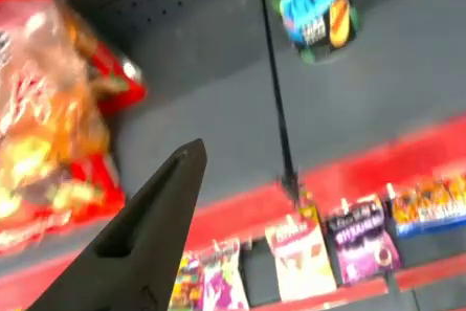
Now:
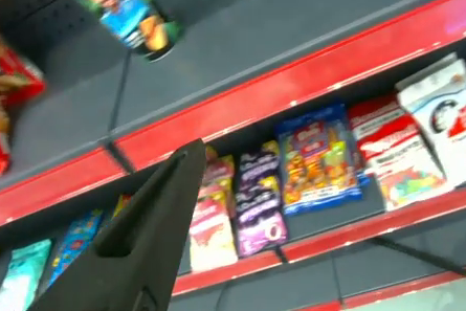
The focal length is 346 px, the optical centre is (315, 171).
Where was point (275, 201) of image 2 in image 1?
[380, 219]
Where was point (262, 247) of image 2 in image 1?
[370, 274]
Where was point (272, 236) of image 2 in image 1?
[382, 260]
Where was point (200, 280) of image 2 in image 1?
[292, 307]
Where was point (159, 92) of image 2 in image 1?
[360, 107]
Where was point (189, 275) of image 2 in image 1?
[279, 303]
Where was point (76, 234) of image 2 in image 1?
hidden
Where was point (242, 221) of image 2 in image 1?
[340, 241]
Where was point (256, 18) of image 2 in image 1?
out of view
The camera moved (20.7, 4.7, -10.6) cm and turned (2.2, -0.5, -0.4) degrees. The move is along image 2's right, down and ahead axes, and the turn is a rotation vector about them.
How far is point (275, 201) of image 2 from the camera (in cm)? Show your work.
Match in image 1: (380, 219)
Lens distortion: small
Corrected for the turn = (380, 219) rotated by (-2.2, 0.5, 0.4) degrees = (383, 233)
Shift in x = 383 - 275 = 108 px
Pixels from centre = 383 - 315 = 68 px
Depth = (focal length * move right - pixels from centre * move ahead) / shift = (346 * 20.7 - 68 * (-10.6)) / 108 = (7162.2 - (-720.8)) / 108 = 7883 / 108 = 73.0 cm
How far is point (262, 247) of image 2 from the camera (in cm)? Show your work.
Match in image 1: (370, 274)
Lens distortion: small
Corrected for the turn = (370, 274) rotated by (-2.2, 0.5, 0.4) degrees = (373, 289)
Shift in x = 373 - 262 = 111 px
Pixels from centre = 373 - 315 = 58 px
Depth = (focal length * move right - pixels from centre * move ahead) / shift = (346 * 20.7 - 58 * (-10.6)) / 111 = (7162.2 - (-614.8)) / 111 = 7777 / 111 = 70.1 cm
